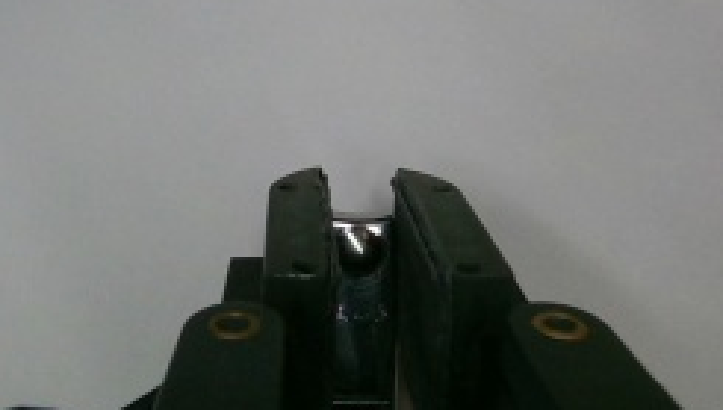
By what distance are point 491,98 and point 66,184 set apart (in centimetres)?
8.5

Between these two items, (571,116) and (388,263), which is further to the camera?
(571,116)

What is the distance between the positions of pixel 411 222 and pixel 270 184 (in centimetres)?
4.1

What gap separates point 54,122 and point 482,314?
0.321ft

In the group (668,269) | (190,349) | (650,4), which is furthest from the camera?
(650,4)

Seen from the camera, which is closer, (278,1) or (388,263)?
(388,263)

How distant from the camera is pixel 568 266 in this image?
112 millimetres

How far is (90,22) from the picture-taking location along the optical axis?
137 mm

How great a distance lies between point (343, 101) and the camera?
0.415ft

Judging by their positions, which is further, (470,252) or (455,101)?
(455,101)

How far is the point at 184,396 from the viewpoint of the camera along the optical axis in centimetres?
5.9

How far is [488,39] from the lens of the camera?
0.427 ft

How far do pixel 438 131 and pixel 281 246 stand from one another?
52 millimetres

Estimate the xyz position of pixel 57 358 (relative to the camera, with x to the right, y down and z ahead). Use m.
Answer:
(-0.054, 0.027, 0.109)

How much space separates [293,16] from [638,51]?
69 millimetres

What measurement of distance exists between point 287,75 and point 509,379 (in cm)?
8.0

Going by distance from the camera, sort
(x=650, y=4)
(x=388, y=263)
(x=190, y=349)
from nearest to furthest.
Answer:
(x=190, y=349) < (x=388, y=263) < (x=650, y=4)

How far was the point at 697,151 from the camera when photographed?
0.391ft

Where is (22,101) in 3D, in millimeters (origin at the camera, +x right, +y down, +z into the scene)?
(-72, -22, 130)

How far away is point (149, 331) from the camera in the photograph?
4.35 inches

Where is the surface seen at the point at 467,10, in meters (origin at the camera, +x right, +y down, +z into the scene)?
(0.022, -0.040, 0.133)

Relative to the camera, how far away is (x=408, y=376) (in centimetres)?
8.7

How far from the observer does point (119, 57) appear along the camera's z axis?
133mm
